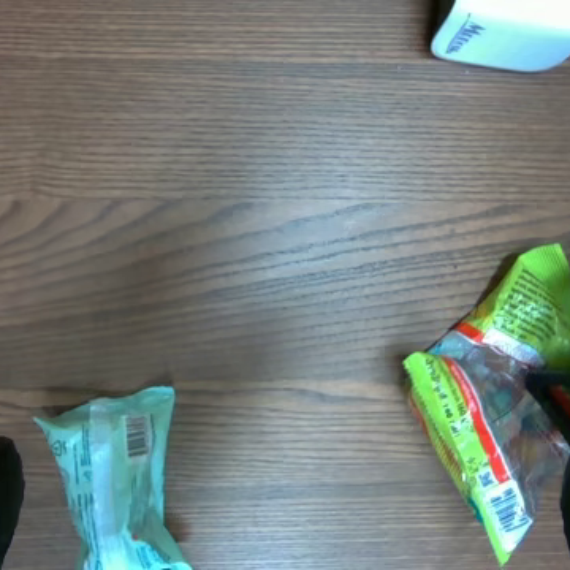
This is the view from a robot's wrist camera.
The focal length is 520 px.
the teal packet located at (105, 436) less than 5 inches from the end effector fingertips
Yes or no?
no
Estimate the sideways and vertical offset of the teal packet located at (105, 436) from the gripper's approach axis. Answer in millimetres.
To line the gripper up with the teal packet located at (105, 436) in its own frame, it should move 108 millimetres to the left and 144 millimetres down.
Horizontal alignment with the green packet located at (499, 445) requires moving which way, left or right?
Relative to the end effector, the green packet located at (499, 445) falls on the right.
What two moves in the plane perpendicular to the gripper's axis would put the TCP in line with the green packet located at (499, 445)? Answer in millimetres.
To center the green packet located at (499, 445) on the tool axis, the gripper moves 130 millimetres to the right and 150 millimetres down.
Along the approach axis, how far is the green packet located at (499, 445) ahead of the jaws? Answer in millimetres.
Ignoring sideways offset, the green packet located at (499, 445) is ahead of the fingertips along the gripper's pointing direction by 165 millimetres.
